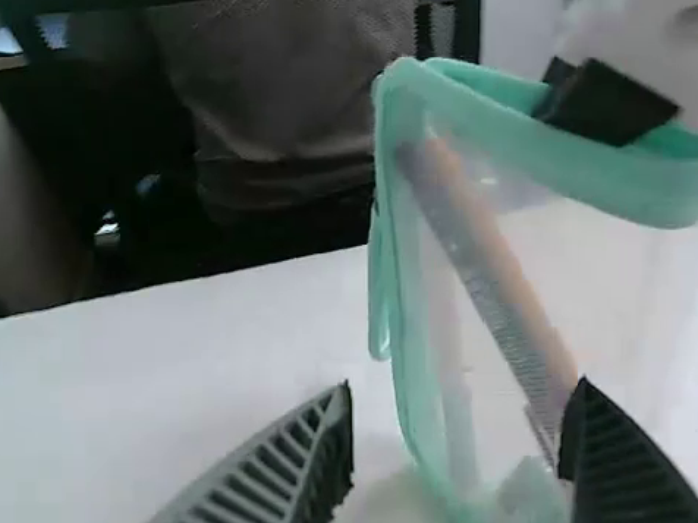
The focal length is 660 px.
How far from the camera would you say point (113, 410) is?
0.446 m

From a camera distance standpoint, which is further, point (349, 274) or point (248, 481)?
point (349, 274)

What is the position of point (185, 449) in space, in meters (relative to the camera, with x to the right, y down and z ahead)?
(-0.097, 0.111, 0.400)

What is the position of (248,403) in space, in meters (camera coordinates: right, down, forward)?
(-0.063, 0.089, 0.420)

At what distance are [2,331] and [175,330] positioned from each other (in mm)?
161

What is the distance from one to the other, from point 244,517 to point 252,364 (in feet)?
1.193

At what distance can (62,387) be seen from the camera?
48.1cm

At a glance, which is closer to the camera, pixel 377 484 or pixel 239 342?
pixel 377 484

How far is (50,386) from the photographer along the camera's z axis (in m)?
0.486

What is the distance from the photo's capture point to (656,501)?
101 millimetres

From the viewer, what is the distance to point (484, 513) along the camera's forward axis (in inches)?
11.83

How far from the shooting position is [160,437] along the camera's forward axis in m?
0.414

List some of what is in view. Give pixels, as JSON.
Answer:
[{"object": "pouch", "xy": [509, 355]}, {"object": "pencil", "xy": [493, 270]}, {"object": "black chair", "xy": [216, 3]}]

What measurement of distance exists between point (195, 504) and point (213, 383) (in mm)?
360

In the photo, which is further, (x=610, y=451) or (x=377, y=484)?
(x=377, y=484)

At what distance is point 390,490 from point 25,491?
0.222 metres

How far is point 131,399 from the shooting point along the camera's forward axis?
45.2cm

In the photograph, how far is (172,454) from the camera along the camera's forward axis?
398 mm
